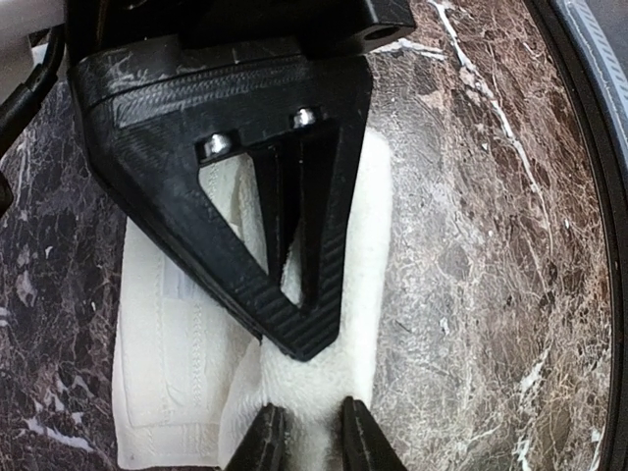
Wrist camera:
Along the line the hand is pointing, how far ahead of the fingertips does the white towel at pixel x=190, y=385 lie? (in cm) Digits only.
1.5

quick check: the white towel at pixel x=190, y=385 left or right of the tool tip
left

